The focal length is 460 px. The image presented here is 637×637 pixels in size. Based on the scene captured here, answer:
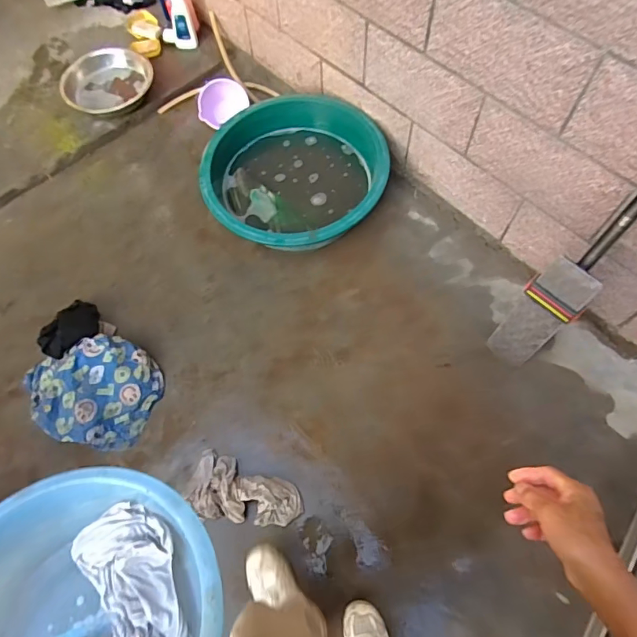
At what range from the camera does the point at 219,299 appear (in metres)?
1.42

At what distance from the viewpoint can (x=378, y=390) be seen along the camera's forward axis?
1299 mm

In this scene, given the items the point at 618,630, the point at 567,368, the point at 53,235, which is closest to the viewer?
the point at 618,630

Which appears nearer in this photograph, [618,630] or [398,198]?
[618,630]

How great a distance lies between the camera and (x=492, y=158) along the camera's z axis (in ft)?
4.01

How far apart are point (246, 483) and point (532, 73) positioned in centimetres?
117.2

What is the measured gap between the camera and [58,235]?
63.10 inches

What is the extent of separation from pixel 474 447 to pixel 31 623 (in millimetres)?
1050

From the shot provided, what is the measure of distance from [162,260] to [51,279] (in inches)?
14.33

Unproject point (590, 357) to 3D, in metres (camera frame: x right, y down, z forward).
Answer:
(0.764, 0.111, 1.278)

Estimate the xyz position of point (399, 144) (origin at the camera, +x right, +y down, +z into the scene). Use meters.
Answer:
(0.262, -0.564, 1.477)

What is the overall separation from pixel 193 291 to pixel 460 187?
901mm

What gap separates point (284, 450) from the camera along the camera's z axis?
124.5 centimetres

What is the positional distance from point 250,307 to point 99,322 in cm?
45.7

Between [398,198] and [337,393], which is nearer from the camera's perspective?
[337,393]

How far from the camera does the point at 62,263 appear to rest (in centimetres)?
157.0

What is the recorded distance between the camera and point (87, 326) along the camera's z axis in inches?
53.45

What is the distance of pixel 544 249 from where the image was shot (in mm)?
1293

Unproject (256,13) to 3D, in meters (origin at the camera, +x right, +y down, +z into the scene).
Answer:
(-0.225, -1.097, 1.642)

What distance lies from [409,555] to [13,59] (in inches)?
95.48

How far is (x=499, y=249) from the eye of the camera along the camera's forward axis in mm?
1430

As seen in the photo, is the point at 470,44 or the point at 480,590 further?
the point at 480,590

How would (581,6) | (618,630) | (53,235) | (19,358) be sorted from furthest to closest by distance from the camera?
(53,235), (19,358), (581,6), (618,630)
